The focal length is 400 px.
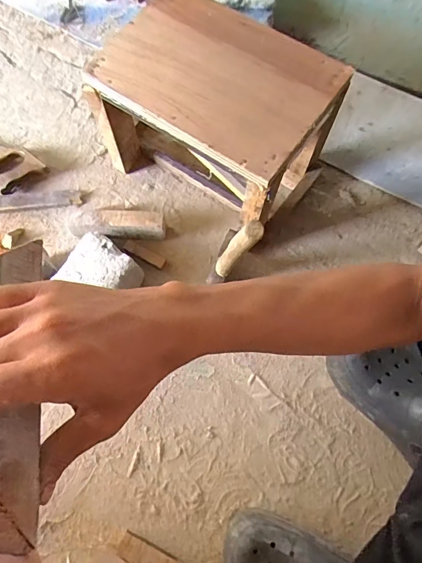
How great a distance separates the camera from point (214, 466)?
594 millimetres

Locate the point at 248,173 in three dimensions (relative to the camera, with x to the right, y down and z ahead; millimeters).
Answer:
(48, -140, 536)

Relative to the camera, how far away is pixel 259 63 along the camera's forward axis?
0.588 metres

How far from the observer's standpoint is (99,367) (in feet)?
0.681

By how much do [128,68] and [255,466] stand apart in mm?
612

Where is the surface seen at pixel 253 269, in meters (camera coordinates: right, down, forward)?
(0.073, -0.019, 0.702)

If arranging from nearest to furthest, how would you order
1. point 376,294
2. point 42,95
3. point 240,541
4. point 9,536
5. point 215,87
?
point 9,536, point 376,294, point 240,541, point 215,87, point 42,95

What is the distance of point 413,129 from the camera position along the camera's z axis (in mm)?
833

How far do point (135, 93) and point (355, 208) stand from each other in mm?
443

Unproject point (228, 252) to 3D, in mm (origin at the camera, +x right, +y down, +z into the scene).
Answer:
(24, -40, 565)

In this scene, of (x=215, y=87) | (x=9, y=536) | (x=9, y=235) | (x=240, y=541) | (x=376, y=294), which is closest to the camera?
(x=9, y=536)

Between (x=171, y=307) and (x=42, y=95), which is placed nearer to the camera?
(x=171, y=307)

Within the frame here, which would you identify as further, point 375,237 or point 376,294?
point 375,237

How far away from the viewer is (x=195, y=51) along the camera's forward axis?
0.595 m

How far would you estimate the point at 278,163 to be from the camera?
0.536 meters

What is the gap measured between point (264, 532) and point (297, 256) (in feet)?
1.435

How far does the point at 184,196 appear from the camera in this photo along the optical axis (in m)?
0.759

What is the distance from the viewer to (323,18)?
0.849 m

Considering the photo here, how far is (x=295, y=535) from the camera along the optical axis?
1.692 ft

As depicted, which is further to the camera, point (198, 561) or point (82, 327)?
point (198, 561)

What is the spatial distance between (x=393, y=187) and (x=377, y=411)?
426 millimetres

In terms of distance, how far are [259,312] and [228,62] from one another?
1.470 feet

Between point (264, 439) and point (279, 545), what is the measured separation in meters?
0.145
